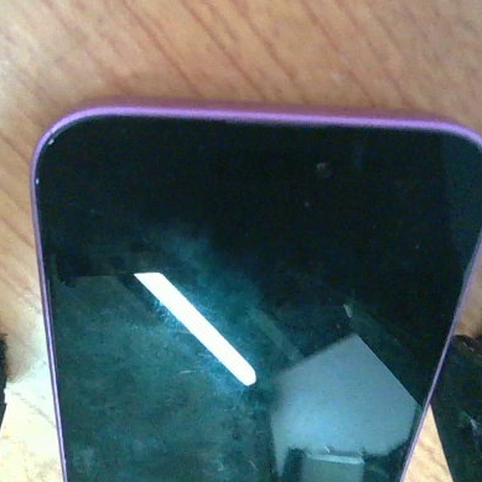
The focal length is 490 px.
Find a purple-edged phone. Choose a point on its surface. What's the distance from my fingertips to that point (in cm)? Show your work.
Where the fingertips would meet: at (217, 366), depth ≈ 9.5 cm
Purple-edged phone: at (257, 267), depth ≈ 8.1 cm
Forward = object depth - fingertip depth = 8.1 - 9.5 = -1.4 cm
Right of the fingertips ≈ 0.6 cm
Down from the fingertips ≈ -2.2 cm
Distance = √(forward² + right² + down²) = √((-1.4)² + 0.6² + (-2.2)²) = 2.7 cm
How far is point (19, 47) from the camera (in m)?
0.074
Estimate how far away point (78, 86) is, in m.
0.076
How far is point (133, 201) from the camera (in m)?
0.075
